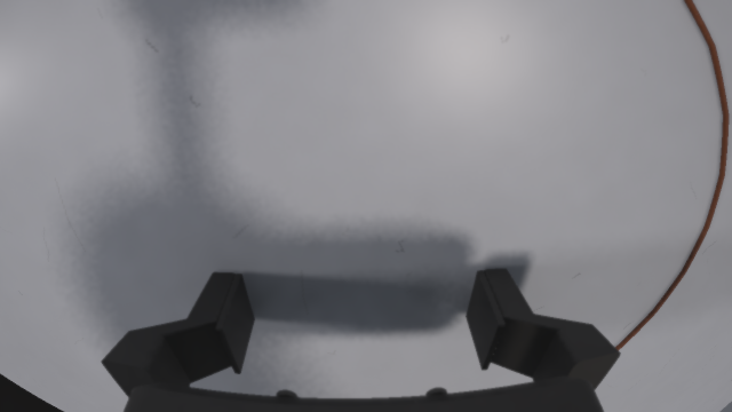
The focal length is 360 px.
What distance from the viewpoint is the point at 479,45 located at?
8.5 centimetres

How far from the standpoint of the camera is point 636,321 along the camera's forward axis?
0.491 feet

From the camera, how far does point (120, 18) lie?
75 millimetres

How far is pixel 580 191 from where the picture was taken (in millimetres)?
108

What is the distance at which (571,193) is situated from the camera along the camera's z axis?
4.27 inches

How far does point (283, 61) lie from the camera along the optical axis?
8.6 cm

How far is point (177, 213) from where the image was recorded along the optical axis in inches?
4.23

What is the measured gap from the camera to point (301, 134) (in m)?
0.096

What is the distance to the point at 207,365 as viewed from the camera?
4.10 inches

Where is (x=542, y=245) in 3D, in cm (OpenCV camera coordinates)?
(6.4, 1.4, 11.9)

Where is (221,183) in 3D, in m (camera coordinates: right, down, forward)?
(-0.044, -0.007, 0.103)
